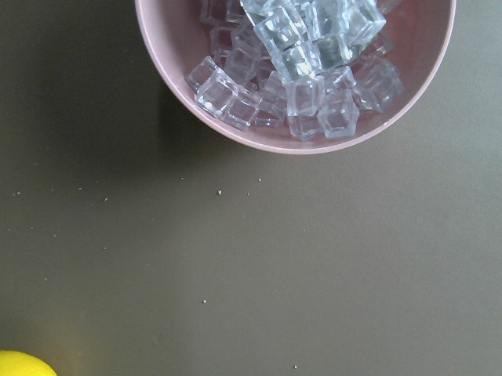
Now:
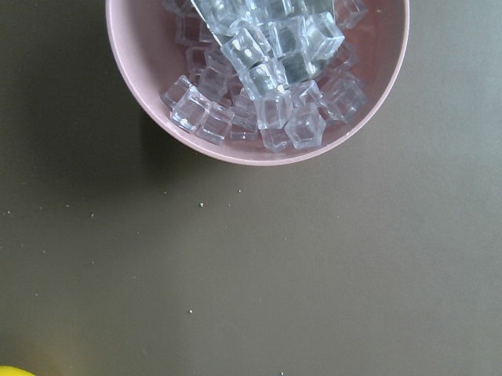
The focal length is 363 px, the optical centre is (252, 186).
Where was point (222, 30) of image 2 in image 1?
[255, 10]
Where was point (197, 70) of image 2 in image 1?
[222, 52]
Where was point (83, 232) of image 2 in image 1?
[96, 216]
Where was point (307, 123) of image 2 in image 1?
[342, 111]
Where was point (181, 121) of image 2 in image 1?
[206, 104]
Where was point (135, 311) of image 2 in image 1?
[147, 299]
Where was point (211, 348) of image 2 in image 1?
[224, 339]
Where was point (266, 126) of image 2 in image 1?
[295, 113]
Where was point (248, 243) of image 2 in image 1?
[266, 234]
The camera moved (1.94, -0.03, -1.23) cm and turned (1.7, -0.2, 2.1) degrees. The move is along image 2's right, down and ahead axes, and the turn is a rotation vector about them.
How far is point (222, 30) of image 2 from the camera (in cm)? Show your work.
Same point in image 1: (255, 10)
Lens distortion: small
Without the rotation = (255, 10) rotated by (-1.7, 0.2, -2.1) degrees = (250, 23)
Parallax in x = 250 - 222 = 28 px
Pixels from centre = 250 - 252 = -2 px
Depth = (focal length * move right - pixels from centre * move ahead) / parallax = (363 * 1.94 - (-2) * (-1.23)) / 28 = (704.22 - 2.46) / 28 = 701.76 / 28 = 25.1 cm
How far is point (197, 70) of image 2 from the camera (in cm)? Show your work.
Same point in image 1: (222, 52)
Lens distortion: small
Without the rotation = (222, 52) rotated by (-1.7, 0.2, -2.1) degrees = (219, 65)
Parallax in x = 219 - 197 = 22 px
Pixels from centre = 219 - 252 = -33 px
Depth = (focal length * move right - pixels from centre * move ahead) / parallax = (363 * 1.94 - (-33) * (-1.23)) / 22 = (704.22 - 40.59) / 22 = 663.63 / 22 = 30.2 cm
